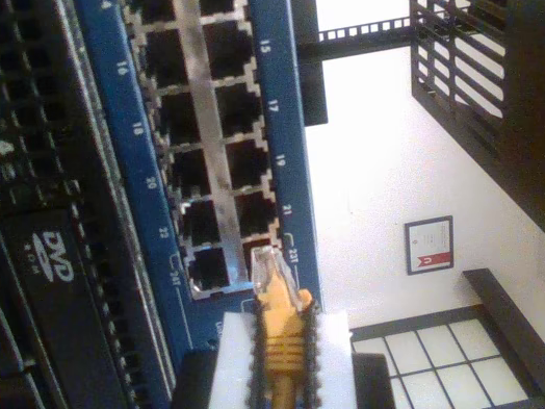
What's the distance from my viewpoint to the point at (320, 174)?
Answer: 12.9 feet.
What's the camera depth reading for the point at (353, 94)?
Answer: 12.1 feet.
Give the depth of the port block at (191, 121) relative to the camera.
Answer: 0.5 feet.
